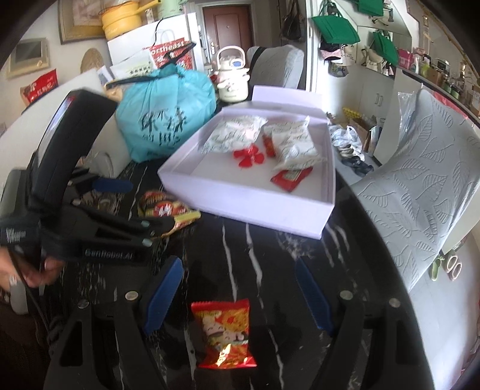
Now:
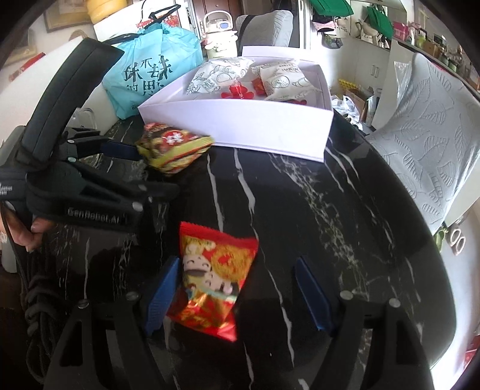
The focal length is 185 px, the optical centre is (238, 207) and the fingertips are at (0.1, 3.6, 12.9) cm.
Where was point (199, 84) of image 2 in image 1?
[214, 145]
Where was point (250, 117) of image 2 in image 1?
[262, 204]
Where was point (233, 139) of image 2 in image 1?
[245, 215]
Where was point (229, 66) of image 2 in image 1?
[244, 130]
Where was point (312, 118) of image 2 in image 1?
[314, 210]
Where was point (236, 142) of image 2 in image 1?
[247, 218]
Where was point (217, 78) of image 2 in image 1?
[232, 143]
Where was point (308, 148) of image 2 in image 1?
[309, 229]
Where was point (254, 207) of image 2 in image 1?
[261, 281]
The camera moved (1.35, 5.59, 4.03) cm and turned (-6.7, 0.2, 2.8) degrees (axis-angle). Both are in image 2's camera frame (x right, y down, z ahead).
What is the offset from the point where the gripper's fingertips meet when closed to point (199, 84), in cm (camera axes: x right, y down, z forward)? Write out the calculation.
Match in image 1: (214, 145)
Lens distortion: too large to triangulate
Depth ≈ 22.7 cm
Right of the camera ≈ -5.8 cm
Down from the camera ≈ -18.4 cm
Offset = (right, down, depth) − fingertips = (-5.8, -18.4, 22.7) − (0.1, 3.6, 12.9) = (-5.9, -22.0, 9.8) cm
Would closing now pinch that exact spot? no
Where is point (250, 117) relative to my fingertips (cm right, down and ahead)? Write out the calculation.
Match in image 1: (262, 204)
Lens distortion: too large to triangulate
Depth ≈ 16.0 cm
Right of the camera ≈ 1.2 cm
Down from the camera ≈ -8.5 cm
Offset = (right, down, depth) − fingertips = (1.2, -8.5, 16.0) − (0.1, 3.6, 12.9) = (1.1, -12.1, 3.1) cm
Would closing now pinch that exact spot? no
